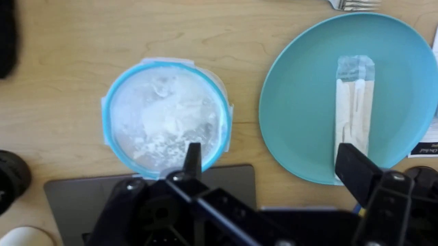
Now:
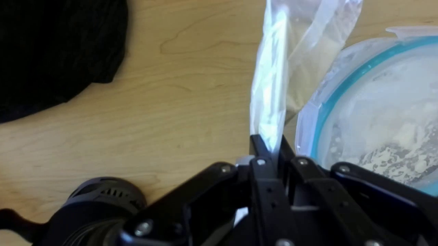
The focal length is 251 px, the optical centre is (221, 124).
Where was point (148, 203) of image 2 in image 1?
[34, 176]
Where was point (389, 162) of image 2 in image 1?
[165, 143]
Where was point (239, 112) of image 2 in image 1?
[95, 110]
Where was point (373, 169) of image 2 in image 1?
[155, 148]
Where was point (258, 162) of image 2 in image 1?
on the gripper
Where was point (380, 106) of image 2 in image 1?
[148, 103]
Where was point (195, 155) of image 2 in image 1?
[67, 140]
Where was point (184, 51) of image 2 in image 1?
[55, 63]
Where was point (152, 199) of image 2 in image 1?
[37, 173]
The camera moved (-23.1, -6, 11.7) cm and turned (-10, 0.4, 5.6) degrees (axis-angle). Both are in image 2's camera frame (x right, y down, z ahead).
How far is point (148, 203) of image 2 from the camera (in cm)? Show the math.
Match in image 1: (34, 176)
Lens distortion: small
With the camera's turn undone = (34, 176) rotated by (10, -0.4, -5.6) degrees = (40, 149)
Parallax in x = 40 - 148 = -108 px
Pixels from centre = 40 - 221 = -181 px
Depth = (focal length * move right - pixels from centre * move ahead) / parallax = (251 * (-23.1) - (-181) * 11.7) / (-108) = (-5798.1 - (-2117.7)) / (-108) = -3680.4 / (-108) = 34.1 cm
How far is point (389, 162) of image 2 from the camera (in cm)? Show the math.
Match in image 1: (165, 143)
Lens distortion: small
With the camera's turn undone = (165, 143) rotated by (10, -0.4, -5.6) degrees = (163, 105)
Parallax in x = 163 - 389 = -226 px
Pixels from centre = 163 - 221 = -58 px
Depth = (focal length * move right - pixels from centre * move ahead) / parallax = (251 * (-23.1) - (-58) * 11.7) / (-226) = (-5798.1 - (-678.6)) / (-226) = -5119.5 / (-226) = 22.7 cm
